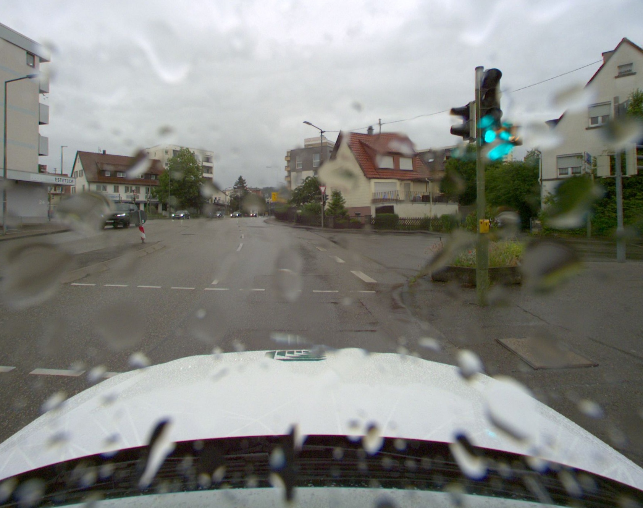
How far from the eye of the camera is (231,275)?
8709 millimetres

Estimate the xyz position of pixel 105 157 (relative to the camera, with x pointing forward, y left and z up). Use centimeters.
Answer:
(7004, 4410, 1917)

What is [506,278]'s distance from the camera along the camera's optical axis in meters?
7.06

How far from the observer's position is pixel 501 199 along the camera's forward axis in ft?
98.6

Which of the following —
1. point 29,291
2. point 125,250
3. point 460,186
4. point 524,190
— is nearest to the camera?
point 29,291

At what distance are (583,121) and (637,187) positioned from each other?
18.3 ft

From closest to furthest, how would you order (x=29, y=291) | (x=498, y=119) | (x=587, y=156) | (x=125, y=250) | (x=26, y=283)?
1. (x=498, y=119)
2. (x=29, y=291)
3. (x=26, y=283)
4. (x=125, y=250)
5. (x=587, y=156)

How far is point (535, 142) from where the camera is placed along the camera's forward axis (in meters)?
29.9

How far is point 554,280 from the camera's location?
7.39 m

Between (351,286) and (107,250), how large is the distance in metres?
8.62

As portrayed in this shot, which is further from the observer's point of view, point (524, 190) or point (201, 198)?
point (201, 198)

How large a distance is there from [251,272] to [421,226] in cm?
2039

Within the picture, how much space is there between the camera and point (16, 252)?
12360 millimetres

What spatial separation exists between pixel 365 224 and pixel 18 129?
28.7 meters

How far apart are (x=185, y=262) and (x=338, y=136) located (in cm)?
2800

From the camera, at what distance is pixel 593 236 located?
20735 mm

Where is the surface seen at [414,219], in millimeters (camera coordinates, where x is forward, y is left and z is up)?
(26896, -6487, 2488)

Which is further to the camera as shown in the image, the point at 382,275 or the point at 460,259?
the point at 382,275

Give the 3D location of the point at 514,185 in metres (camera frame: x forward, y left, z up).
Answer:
(28.99, -14.43, 5.26)

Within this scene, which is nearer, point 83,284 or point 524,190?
point 83,284

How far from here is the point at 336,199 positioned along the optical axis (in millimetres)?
32319

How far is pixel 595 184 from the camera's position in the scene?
2025 cm

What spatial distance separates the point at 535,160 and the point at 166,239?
27.6 m
